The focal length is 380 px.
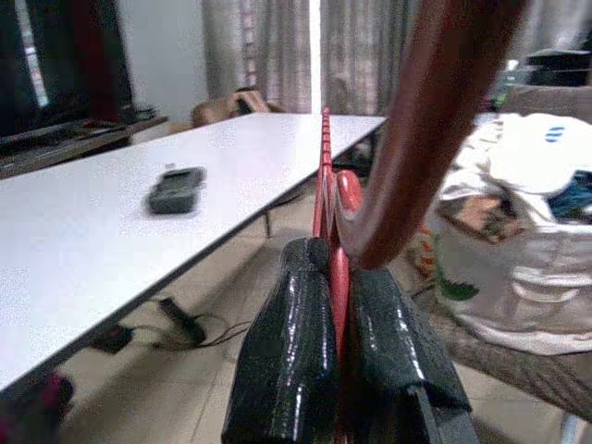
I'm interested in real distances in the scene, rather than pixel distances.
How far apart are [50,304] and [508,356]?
0.74m

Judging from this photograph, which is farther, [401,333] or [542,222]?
[542,222]

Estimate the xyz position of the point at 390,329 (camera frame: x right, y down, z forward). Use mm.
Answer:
(16, 19, 63)

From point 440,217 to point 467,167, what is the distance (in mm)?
109

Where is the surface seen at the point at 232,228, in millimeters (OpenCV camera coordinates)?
(-106, 16, 610)

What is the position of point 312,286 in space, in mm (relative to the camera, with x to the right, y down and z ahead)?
(3, 12, 69)

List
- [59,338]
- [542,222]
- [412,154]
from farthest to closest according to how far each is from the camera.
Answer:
1. [542,222]
2. [59,338]
3. [412,154]

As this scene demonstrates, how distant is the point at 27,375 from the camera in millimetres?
337

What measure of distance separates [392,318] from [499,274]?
0.68 meters

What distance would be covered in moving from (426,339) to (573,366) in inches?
30.70

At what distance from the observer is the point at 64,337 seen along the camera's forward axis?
38.1 cm

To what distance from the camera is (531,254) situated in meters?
0.61

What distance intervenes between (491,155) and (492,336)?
335mm

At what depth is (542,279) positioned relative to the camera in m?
0.62

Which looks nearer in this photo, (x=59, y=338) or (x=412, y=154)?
(x=412, y=154)

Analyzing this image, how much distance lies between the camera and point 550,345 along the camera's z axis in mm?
657

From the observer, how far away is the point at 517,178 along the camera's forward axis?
61.6 cm

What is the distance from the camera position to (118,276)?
19.02 inches

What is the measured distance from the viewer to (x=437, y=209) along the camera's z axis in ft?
2.23

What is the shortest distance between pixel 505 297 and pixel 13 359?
70.8 cm

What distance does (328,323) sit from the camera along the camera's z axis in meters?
0.06

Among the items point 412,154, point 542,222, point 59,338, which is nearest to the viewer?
point 412,154

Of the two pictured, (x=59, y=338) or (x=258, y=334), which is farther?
(x=59, y=338)
